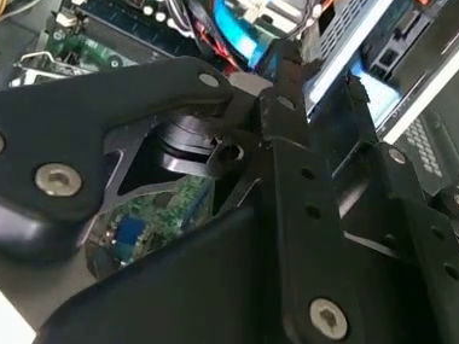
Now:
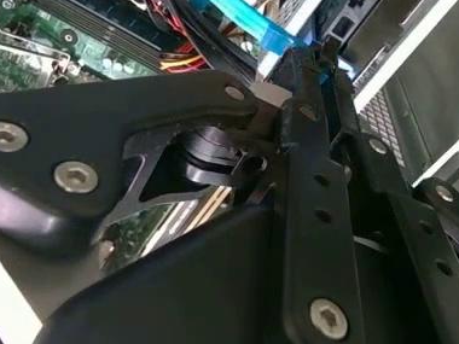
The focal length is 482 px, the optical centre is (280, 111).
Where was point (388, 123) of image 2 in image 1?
[422, 135]
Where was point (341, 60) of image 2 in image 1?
[386, 85]
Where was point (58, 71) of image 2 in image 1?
hidden
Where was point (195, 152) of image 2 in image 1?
moved
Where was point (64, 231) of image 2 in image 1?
on the gripper
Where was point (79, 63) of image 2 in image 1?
hidden
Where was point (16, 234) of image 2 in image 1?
on the gripper
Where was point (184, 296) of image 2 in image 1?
on the gripper
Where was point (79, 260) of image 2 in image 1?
on the gripper
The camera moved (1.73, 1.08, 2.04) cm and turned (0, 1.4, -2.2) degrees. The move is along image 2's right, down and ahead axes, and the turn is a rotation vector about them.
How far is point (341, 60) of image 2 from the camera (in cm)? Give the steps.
Match in image 1: (386, 85)
Lens distortion: small
Corrected for the turn = (386, 85) rotated by (0, -1.4, 2.2) degrees = (375, 89)
Disparity in x = 375 − 341 = 34 px
Pixels from centre = 375 − 280 = 95 px
Depth = (focal length × move right − pixels from centre × move ahead) / disparity = (482 × 1.73 − 95 × 2.04) / 34 = (833.86 − 193.8) / 34 = 640.06 / 34 = 18.8 cm
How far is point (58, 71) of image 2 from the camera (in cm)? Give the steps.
Match in image 1: hidden, so can't triangulate
Depth ≈ 34.1 cm
